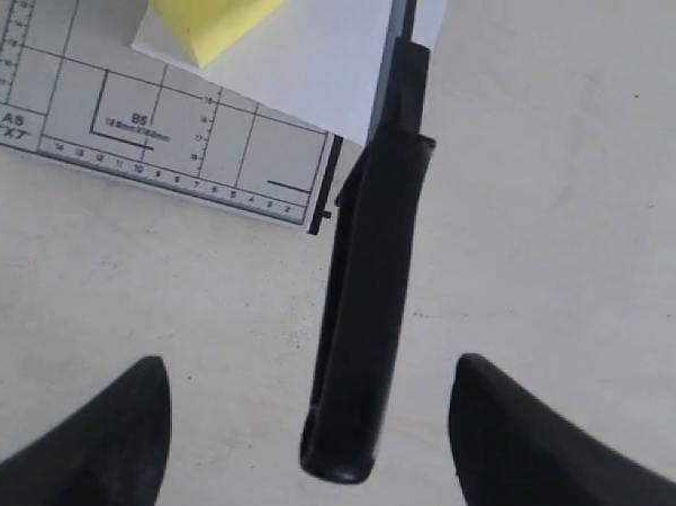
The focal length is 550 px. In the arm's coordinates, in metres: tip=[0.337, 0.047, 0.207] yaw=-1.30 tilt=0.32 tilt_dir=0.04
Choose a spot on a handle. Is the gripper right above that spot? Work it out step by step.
Handle: at (367, 304)
Where the gripper would land: (311, 393)
Error right in the image ≈ 0.008 m
Error up in the image ≈ 0.023 m
Image right, in the arm's axes = (cos(yaw), sin(yaw)) = (cos(-1.30), sin(-1.30)) = (0.267, -0.964)
Image up, in the arm's axes = (-sin(yaw), cos(yaw)) = (0.964, 0.267)
Move = error right × image right + error up × image up = 0.008 × (0.267, -0.964) + 0.023 × (0.964, 0.267) = (0.024, -0.002) m
New position = tip + move = (0.337, 0.047) + (0.024, -0.002) = (0.361, 0.045) m
Distance to move = √(0.024² + (-0.002)²) = 0.024 m
Lined up (within 0.02 m)? 0.024 ≥ 0.02, so no
